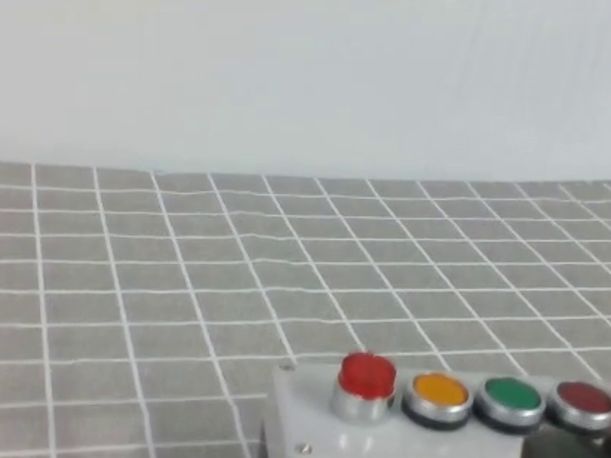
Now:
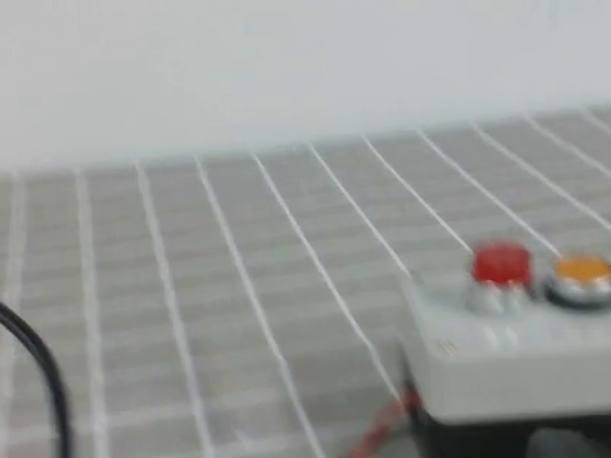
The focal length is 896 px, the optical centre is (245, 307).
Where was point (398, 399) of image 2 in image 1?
out of view
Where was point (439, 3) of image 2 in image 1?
[352, 58]
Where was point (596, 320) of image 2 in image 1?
[443, 437]
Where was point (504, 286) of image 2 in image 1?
[366, 397]
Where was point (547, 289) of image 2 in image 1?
[404, 403]
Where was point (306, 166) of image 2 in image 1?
[201, 195]
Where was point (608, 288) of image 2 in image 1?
[457, 410]
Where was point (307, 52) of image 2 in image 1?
[219, 82]
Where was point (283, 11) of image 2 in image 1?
[201, 37]
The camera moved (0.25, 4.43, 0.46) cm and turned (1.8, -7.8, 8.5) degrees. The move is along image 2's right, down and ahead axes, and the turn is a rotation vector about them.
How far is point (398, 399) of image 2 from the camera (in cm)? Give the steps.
Match in image 1: out of view, so can't triangulate
Estimated depth: about 43.9 cm
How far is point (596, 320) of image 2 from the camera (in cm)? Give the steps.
Match in image 1: (443, 437)
Lens distortion: small
With the camera's turn undone = (443, 437) rotated by (-1.8, 7.8, -8.5) degrees = (597, 430)
Parallax in y = 430 - 320 = 110 px
Pixels from centre = 430 - 307 = 123 px
Depth = (focal length * move down - pixels from centre * move ahead) / parallax = (896 * 4.43 - 123 * 0.46) / 110 = (3969.28 - 56.58) / 110 = 3912.7 / 110 = 35.6 cm
